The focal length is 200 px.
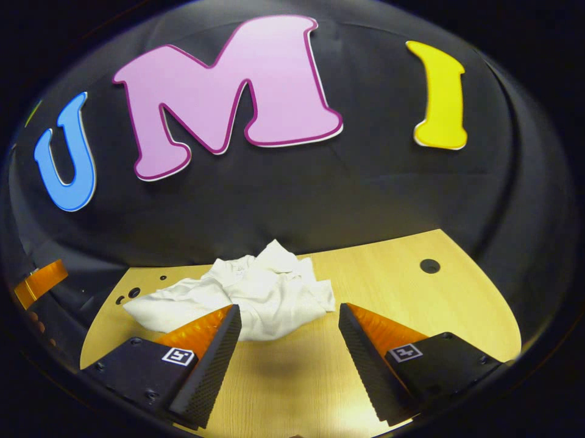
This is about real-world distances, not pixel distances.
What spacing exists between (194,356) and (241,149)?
30.3 centimetres

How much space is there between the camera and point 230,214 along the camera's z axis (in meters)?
0.382

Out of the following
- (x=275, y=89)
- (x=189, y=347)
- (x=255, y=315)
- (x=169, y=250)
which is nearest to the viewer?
(x=189, y=347)

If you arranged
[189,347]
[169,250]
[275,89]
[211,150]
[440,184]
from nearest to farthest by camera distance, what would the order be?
[189,347]
[275,89]
[211,150]
[440,184]
[169,250]

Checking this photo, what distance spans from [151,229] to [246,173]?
289 millimetres

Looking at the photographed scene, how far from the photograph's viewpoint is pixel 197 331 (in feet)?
0.299

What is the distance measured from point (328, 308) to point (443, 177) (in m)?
0.446

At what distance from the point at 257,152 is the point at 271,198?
0.343 feet

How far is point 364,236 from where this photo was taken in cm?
48.6

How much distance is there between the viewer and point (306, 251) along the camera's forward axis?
1.648 feet

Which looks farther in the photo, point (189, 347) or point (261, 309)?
point (261, 309)

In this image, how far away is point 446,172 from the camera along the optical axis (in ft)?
1.196

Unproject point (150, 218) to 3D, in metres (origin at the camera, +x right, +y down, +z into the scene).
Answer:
(-0.316, -0.005, 0.355)

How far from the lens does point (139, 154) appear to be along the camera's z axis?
0.805 feet

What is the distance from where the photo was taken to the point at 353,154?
0.322 meters

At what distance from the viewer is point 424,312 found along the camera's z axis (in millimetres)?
275

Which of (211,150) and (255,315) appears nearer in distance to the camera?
(211,150)

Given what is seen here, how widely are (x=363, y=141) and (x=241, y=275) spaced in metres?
0.433

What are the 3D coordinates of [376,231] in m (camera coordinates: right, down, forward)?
(0.220, 0.036, 0.475)

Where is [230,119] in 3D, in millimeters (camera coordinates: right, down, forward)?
(-90, -169, 246)

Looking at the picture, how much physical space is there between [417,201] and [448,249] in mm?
187

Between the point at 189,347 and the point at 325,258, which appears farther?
the point at 325,258

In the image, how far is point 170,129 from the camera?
23.5 centimetres
